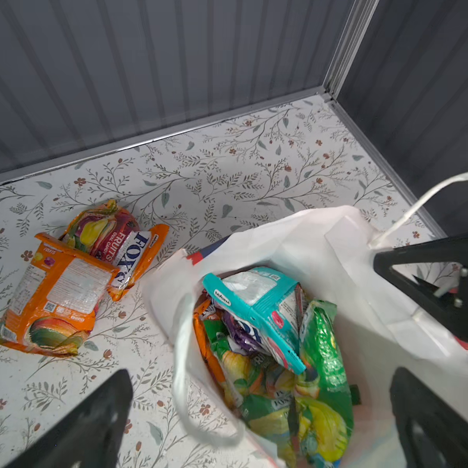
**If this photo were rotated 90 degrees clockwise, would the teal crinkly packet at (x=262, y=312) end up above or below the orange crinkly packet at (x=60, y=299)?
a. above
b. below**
b

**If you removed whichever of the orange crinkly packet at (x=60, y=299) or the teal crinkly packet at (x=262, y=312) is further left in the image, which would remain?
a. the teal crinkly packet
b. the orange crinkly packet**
a

